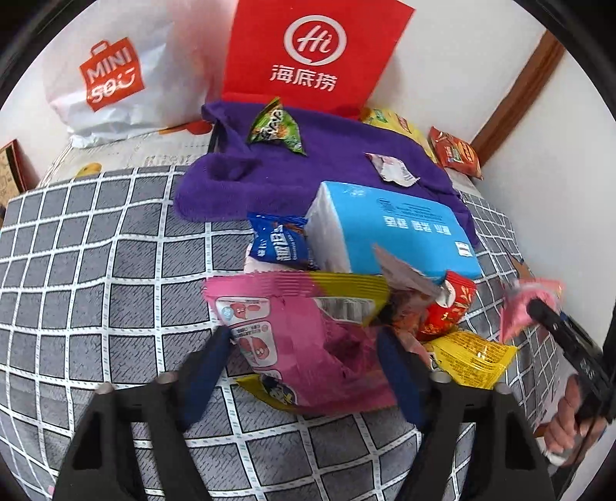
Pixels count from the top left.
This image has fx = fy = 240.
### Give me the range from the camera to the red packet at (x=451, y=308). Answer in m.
Approximately 0.164 m

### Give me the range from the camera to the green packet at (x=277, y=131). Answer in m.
Approximately 0.250 m

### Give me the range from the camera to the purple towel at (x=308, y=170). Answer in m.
Approximately 0.262 m

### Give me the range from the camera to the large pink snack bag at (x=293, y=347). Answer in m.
Approximately 0.103 m

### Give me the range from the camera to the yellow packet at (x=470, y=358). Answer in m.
Approximately 0.141 m

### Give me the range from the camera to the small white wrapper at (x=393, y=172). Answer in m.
Approximately 0.289 m

